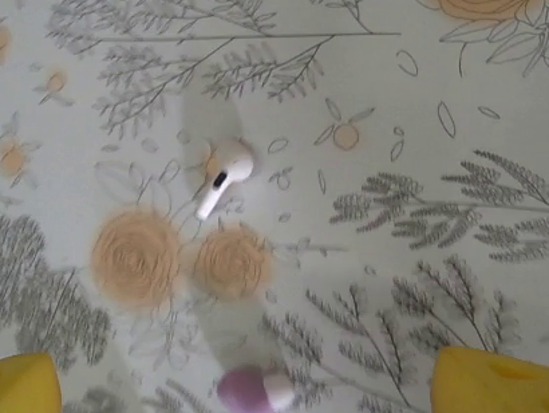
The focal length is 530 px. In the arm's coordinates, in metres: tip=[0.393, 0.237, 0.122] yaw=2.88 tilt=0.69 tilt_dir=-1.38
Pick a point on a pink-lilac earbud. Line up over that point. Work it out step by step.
Pink-lilac earbud: at (256, 394)
Where the gripper would land: (339, 321)
Offset right in the image ≈ -0.029 m
Offset up in the image ≈ -0.024 m
Image right, in the arm's axes = (cos(yaw), sin(yaw)) = (cos(2.88), sin(2.88)) = (-0.966, 0.259)
Image up, in the arm's axes = (-sin(yaw), cos(yaw)) = (-0.259, -0.966)
Move = offset right × image right + offset up × image up = -0.029 × (-0.966, 0.259) + (-0.024) × (-0.259, -0.966) = (0.034, 0.016) m
New position = tip + move = (0.393, 0.237) + (0.034, 0.016) = (0.427, 0.253) m
Distance to move = √(0.034² + 0.016²) = 0.038 m
Lined up before moving (within 0.02 m)? 0.038 ≥ 0.02, so no
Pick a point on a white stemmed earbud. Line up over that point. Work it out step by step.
White stemmed earbud: at (226, 172)
Where the gripper would land: (339, 321)
Offset right in the image ≈ -0.035 m
Offset up in the image ≈ 0.054 m
Image right, in the arm's axes = (cos(yaw), sin(yaw)) = (cos(2.88), sin(2.88)) = (-0.966, 0.259)
Image up, in the arm's axes = (-sin(yaw), cos(yaw)) = (-0.259, -0.966)
Move = offset right × image right + offset up × image up = -0.035 × (-0.966, 0.259) + 0.054 × (-0.259, -0.966) = (0.020, -0.061) m
New position = tip + move = (0.393, 0.237) + (0.020, -0.061) = (0.413, 0.176) m
Distance to move = √(0.020² + (-0.061)²) = 0.064 m
Lined up before moving (within 0.02 m)? 0.064 ≥ 0.02, so no
